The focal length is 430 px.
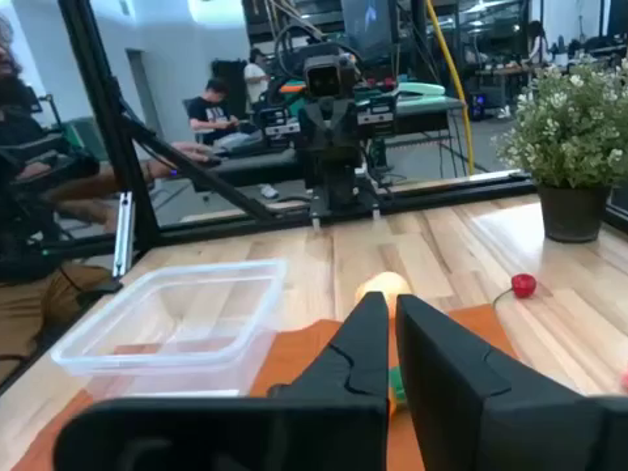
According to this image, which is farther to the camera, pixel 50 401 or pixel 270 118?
pixel 270 118

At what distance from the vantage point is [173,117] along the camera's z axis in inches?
185.11

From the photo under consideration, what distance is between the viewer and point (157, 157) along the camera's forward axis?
30.81 inches

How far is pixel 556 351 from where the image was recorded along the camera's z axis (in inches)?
13.78

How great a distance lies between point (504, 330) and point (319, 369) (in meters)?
0.377

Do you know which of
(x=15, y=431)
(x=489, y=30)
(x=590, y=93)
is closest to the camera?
(x=15, y=431)

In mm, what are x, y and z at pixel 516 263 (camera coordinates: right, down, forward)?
(250, 35, 509)

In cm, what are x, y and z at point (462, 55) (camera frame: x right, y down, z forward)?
(158.4, -191.9, 443.4)

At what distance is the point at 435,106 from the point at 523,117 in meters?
0.567

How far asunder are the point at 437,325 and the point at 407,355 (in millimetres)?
12

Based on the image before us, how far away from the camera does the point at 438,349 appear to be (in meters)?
0.073

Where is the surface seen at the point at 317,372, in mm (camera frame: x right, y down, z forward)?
(1, 21, 66)

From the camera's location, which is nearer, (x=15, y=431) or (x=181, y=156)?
(x=15, y=431)

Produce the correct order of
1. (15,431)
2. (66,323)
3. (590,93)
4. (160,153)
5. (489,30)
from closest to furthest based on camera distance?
1. (15,431)
2. (590,93)
3. (66,323)
4. (160,153)
5. (489,30)

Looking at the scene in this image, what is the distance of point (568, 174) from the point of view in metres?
0.469

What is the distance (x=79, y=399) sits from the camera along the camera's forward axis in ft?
1.336

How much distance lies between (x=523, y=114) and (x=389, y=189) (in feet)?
1.098

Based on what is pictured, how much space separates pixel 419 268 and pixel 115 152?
0.553 metres

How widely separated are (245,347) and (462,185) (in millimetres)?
599

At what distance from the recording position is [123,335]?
426 mm

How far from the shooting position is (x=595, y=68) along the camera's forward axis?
464mm

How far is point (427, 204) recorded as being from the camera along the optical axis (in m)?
0.757

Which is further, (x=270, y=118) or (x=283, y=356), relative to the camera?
(x=270, y=118)
